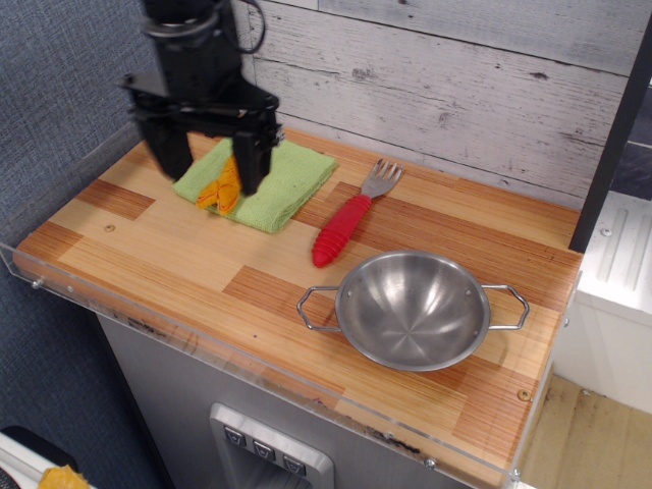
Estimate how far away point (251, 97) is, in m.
0.358
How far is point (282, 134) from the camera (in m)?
0.373
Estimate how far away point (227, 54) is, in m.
0.363
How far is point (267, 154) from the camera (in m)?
0.397
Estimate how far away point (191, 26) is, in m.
0.325
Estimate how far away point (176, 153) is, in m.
0.408
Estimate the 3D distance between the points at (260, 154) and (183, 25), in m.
0.084
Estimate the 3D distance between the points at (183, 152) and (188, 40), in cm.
10.6
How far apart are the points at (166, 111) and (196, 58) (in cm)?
6.1
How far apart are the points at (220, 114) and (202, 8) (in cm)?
6.9
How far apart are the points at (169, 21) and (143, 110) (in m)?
0.073
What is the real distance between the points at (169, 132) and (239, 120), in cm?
5.2
